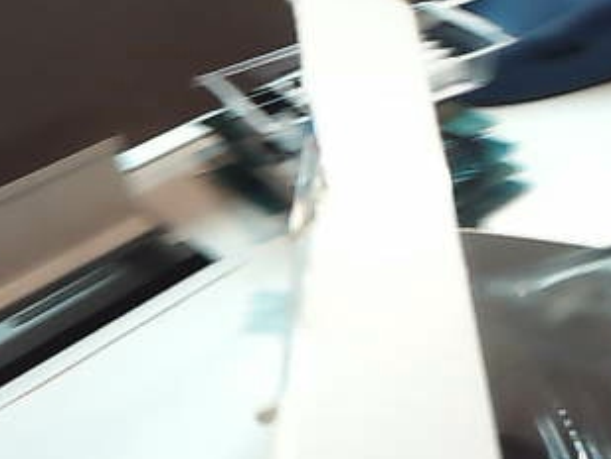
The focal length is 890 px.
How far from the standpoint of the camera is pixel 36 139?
58.3 centimetres

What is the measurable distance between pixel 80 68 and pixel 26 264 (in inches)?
5.02

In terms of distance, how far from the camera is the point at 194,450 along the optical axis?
0.428 m

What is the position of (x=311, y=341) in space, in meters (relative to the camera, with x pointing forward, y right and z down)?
(0.089, 0.001, 0.011)

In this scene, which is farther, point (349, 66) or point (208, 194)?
point (208, 194)

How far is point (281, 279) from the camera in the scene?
0.521m

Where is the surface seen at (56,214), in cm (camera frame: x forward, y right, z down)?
(56.9, -15.4, -1.0)

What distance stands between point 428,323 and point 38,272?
510mm

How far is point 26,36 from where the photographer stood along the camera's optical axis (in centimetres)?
55.0

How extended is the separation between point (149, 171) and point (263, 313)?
7.64 inches

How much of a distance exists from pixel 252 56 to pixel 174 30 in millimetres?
71

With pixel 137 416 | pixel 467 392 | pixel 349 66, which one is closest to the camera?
pixel 467 392

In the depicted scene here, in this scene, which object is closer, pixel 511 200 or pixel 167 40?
pixel 511 200

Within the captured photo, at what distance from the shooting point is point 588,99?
639 mm

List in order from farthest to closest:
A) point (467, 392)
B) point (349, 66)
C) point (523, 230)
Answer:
point (523, 230) > point (349, 66) > point (467, 392)

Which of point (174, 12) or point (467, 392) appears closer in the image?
point (467, 392)

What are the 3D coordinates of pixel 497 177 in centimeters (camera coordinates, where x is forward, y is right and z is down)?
(54.9, 11.9, -3.2)

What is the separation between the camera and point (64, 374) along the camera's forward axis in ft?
1.588

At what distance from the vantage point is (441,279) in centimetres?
9.3

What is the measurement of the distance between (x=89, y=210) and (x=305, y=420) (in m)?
0.517

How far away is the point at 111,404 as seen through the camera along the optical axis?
0.460 m

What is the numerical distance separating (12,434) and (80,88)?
9.08 inches

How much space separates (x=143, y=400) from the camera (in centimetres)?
45.9
